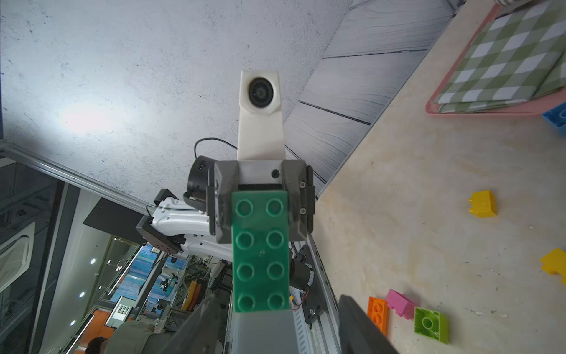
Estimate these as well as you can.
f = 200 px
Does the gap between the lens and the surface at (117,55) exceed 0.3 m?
yes
